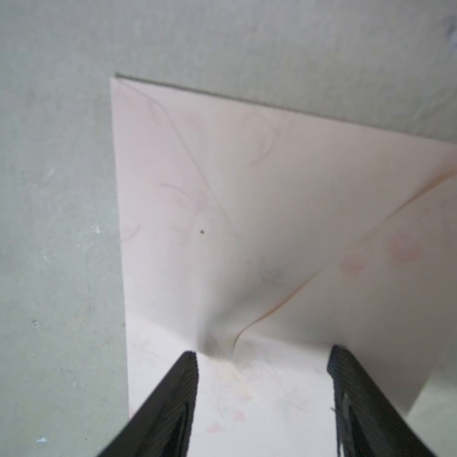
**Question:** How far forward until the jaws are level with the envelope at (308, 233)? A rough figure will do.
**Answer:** The envelope at (308, 233) is 1 centimeter ahead.

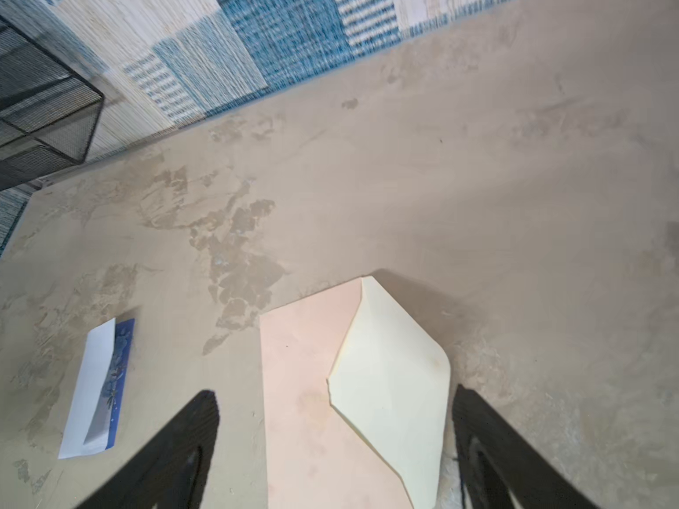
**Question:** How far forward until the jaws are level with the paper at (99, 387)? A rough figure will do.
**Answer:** The paper at (99, 387) is 17 centimeters ahead.

